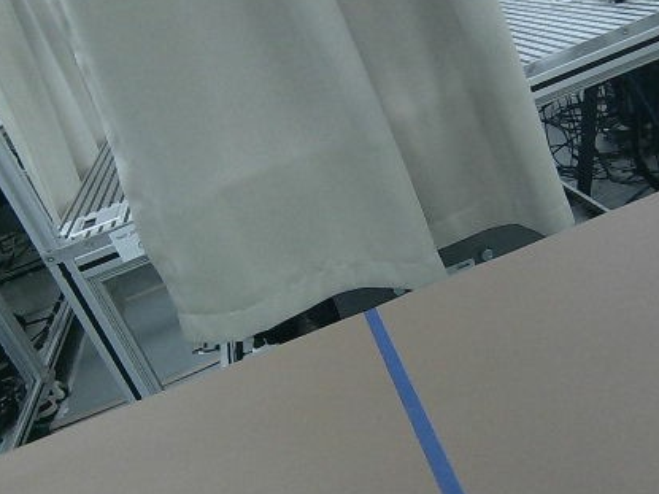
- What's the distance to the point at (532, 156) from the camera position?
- It's roughly 105 cm from the lens.
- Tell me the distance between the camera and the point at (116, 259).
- The depth is 112 cm.
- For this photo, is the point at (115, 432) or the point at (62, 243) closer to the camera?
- It's the point at (115, 432).
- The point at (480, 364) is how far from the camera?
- The point at (480, 364) sits about 44 cm away.
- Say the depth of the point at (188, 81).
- The camera is 104 cm from the point at (188, 81).
